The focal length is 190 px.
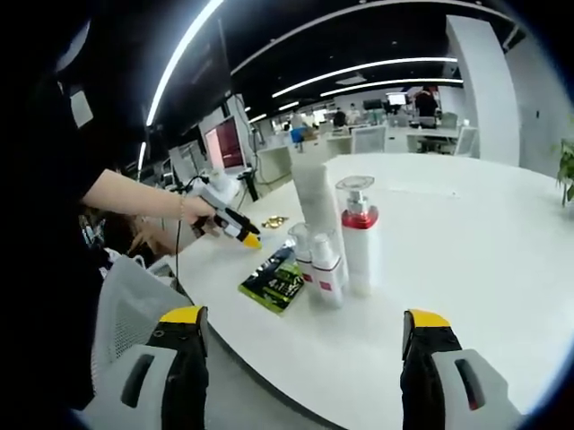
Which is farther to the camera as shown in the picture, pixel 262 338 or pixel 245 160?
pixel 245 160

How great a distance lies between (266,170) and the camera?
367.8cm

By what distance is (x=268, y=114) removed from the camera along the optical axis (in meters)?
4.747

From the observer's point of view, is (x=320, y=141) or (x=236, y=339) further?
(x=320, y=141)

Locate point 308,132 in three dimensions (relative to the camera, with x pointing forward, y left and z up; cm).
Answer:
(287.2, -16.5, 150.0)

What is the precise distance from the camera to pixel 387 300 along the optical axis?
0.231 m

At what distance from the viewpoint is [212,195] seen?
368mm

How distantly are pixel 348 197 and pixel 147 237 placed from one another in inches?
71.46

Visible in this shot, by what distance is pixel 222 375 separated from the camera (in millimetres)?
180

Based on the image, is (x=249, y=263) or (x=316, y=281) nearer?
(x=316, y=281)

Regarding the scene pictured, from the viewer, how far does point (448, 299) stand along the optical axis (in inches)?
7.37

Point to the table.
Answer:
[467,260]

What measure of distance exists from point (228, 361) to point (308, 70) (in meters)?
5.203

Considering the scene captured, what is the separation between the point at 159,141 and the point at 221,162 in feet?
3.021

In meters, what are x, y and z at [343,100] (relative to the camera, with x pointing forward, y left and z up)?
(4.585, -1.316, 3.575)

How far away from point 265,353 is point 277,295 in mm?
106

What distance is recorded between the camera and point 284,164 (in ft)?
12.115

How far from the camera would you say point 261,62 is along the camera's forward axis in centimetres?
280.8
